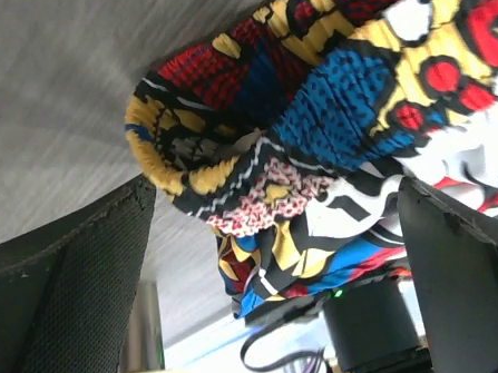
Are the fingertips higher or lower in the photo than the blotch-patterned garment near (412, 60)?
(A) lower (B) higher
A
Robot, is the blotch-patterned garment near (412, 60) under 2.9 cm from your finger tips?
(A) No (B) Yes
A
